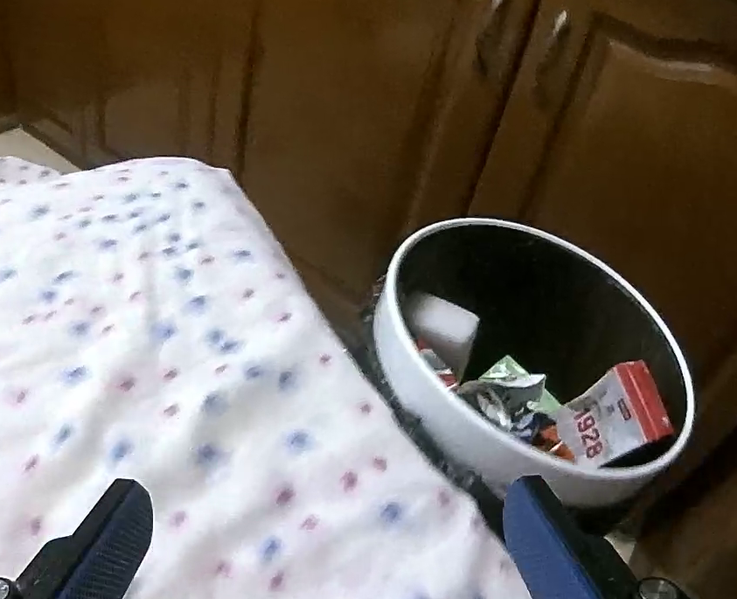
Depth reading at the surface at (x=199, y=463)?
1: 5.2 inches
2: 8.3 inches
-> 2
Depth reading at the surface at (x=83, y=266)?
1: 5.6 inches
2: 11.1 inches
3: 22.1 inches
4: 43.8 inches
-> 2
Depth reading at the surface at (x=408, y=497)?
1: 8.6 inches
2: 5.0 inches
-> 1
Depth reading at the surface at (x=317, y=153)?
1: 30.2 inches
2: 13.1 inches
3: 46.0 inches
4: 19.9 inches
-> 1
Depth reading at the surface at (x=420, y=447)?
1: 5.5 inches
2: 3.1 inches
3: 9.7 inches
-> 3
